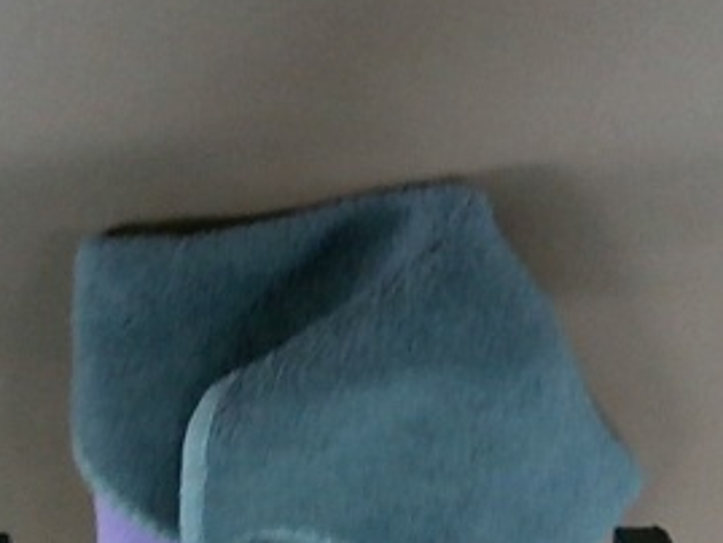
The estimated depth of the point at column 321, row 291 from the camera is 261 mm.
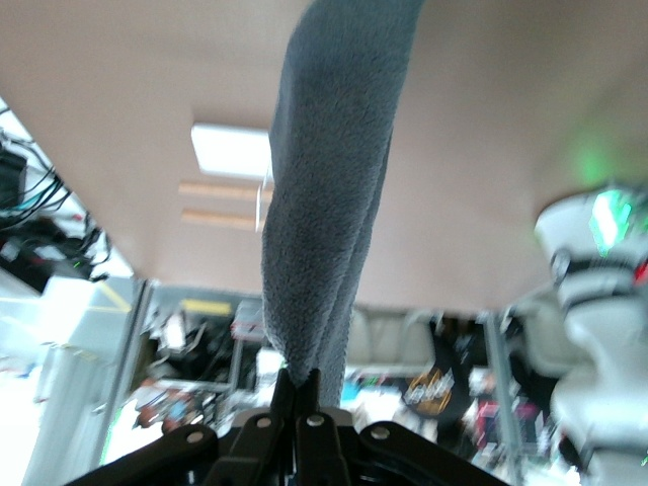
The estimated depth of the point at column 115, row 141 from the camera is 652 mm.
